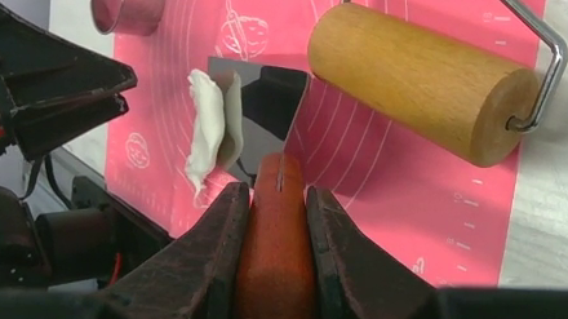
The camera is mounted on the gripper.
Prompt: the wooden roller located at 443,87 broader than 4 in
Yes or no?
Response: No

